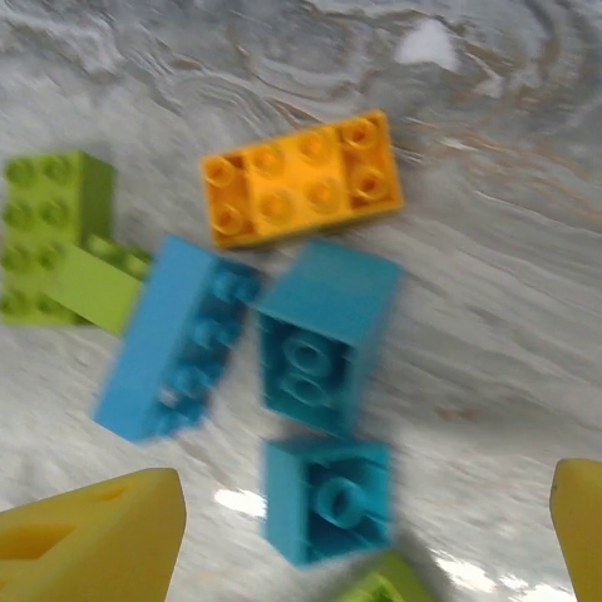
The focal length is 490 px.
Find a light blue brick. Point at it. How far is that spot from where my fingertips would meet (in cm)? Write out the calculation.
Where the fingertips would meet: at (367, 487), depth ≈ 9.3 cm
Light blue brick: at (186, 325), depth ≈ 14.8 cm
Ahead = object depth - fingertip depth = 14.8 - 9.3 = 5.5 cm
Right of the fingertips ≈ -5.4 cm
Down from the fingertips ≈ -2.8 cm
Total distance = sqrt(ahead^2 + right^2 + down^2) = sqrt(5.5^2 + (-5.4)^2 + (-2.8)^2) = 8.2 cm
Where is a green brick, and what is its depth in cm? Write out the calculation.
Position in the image: (60, 193)
Opposite edges: (52, 324), (60, 154)
Apparent size = sqrt((60 - 52)^2 + (324 - 154)^2) = 170 px
True size ≈ 6.1 cm
Depth = focal length * true size / apparent size = 490 * 6.1 / 170 = 17.6 cm
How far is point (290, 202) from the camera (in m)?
0.157
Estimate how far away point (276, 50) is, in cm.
18.2
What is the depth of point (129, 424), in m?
0.149
